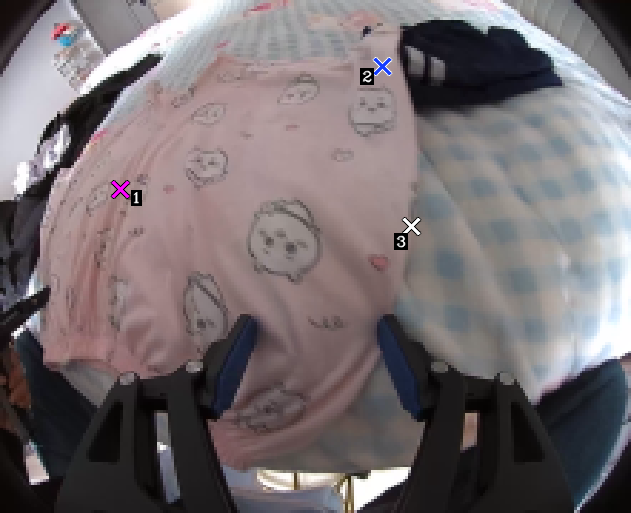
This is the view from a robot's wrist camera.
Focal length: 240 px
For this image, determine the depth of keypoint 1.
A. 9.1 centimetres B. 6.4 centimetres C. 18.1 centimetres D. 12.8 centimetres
C
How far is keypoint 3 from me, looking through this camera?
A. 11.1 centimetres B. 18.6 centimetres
A
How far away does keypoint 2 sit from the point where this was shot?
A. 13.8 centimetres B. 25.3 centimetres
A
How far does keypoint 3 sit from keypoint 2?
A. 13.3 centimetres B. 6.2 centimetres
A
